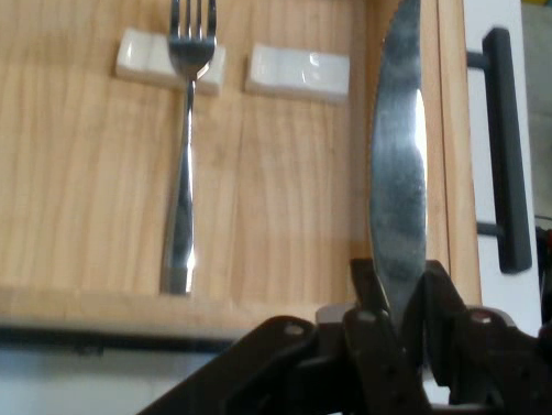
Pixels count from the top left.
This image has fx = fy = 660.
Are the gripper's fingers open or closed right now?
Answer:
They are closed around something they are holding.
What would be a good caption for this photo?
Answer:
A black gripper holds a knife over a wooden tray with a fork and two white rests.
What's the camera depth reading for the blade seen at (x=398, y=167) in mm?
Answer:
approx. 169 millimeters
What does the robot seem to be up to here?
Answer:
Arranging cutlery on a wooden tray
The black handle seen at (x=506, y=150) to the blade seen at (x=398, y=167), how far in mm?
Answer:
approx. 318 millimeters
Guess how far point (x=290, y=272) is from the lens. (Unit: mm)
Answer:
approx. 449 millimeters
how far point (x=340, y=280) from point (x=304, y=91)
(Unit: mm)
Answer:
approx. 137 millimeters
